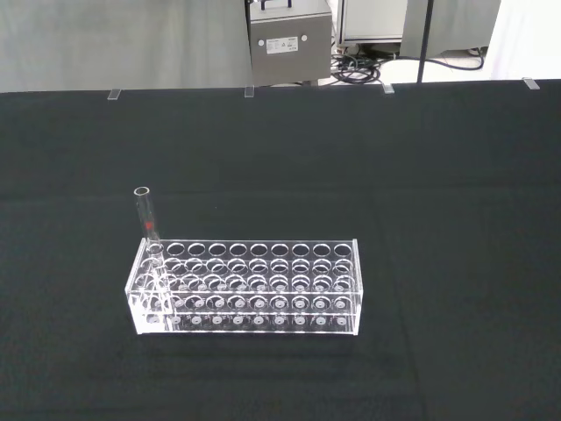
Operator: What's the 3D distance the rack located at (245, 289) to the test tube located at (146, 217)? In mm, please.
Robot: 141 millimetres
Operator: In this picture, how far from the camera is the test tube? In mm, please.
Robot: 592 millimetres
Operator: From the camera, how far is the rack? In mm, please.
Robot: 626 millimetres
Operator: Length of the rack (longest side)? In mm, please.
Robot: 254 millimetres
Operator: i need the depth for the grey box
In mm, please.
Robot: 2198 millimetres
